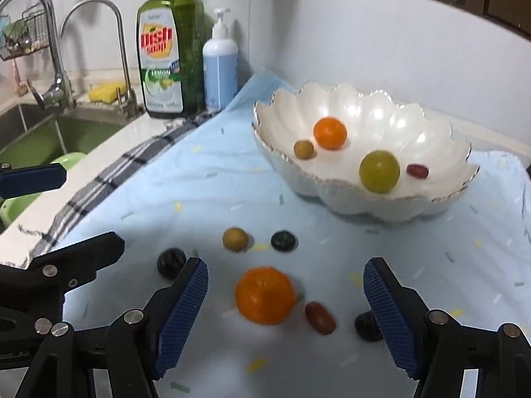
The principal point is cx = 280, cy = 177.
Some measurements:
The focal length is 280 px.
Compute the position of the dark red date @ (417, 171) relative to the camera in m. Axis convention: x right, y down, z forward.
[0.177, -0.019, 0.342]

